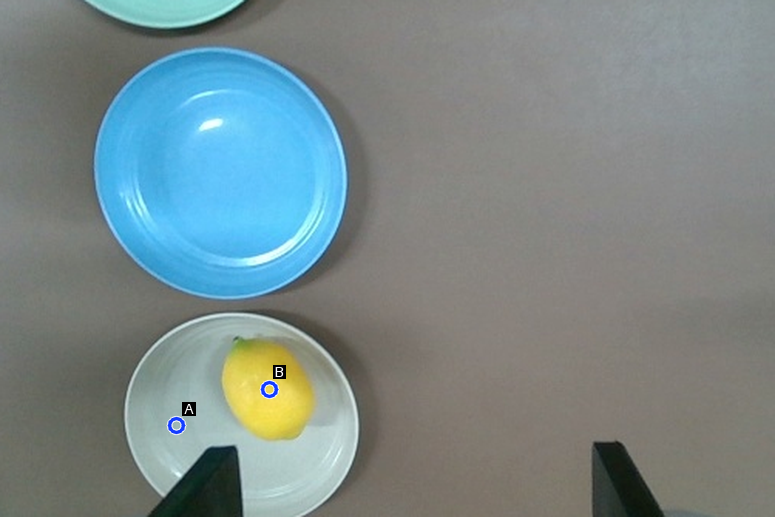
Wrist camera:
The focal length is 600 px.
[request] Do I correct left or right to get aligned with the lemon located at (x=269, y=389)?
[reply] left
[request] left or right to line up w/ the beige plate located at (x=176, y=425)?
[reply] left
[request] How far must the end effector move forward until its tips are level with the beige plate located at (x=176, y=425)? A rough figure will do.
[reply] 35 cm
